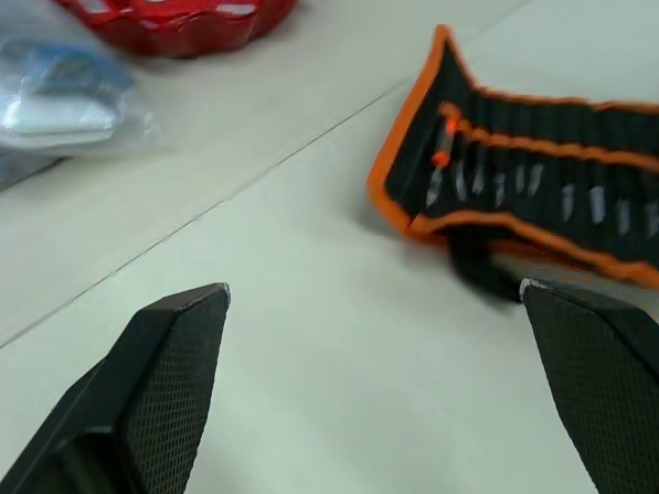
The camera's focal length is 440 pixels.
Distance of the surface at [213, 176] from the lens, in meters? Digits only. 0.289
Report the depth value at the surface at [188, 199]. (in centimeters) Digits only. 27.6
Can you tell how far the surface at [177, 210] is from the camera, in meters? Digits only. 0.270
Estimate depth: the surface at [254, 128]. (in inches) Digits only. 12.7
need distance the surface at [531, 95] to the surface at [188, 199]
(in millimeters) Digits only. 260
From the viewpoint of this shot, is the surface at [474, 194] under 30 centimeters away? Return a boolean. True
